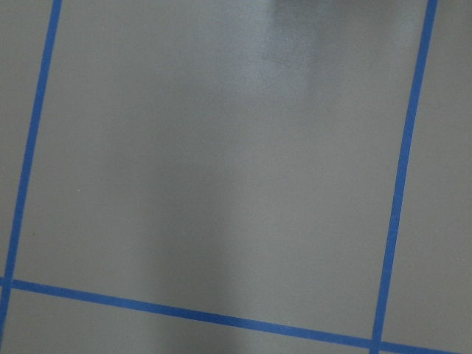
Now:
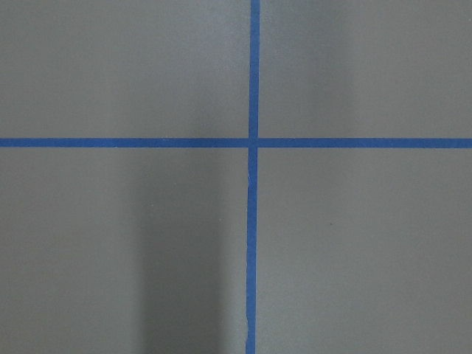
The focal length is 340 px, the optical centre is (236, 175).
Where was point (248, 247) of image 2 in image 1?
out of view
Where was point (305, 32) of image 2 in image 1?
[443, 243]
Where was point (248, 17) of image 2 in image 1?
[388, 217]
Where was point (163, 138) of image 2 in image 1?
[284, 325]
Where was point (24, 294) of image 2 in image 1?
out of view
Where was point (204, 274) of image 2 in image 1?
out of view
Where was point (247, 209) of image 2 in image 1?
out of view
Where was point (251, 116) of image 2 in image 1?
[376, 317]
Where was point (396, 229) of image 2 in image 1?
out of view
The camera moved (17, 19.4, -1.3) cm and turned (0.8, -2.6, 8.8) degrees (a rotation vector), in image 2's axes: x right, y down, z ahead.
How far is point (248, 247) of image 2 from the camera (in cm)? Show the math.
Match in image 1: out of view, so can't triangulate
Depth ~ 36.1 cm
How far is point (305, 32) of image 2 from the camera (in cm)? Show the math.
Match in image 1: (443, 243)
Lens distortion: small
Corrected for the turn = (443, 243) rotated by (-0.8, 2.6, -8.8) degrees = (474, 215)
Shift in y = 215 - 32 = 183 px
Pixels from centre = 215 - 175 = 40 px
Depth = (focal length * move down - pixels from centre * move ahead) / shift = (340 * 19.4 - 40 * (-1.3)) / 183 = (6596 - (-52)) / 183 = 6648 / 183 = 36.3 cm
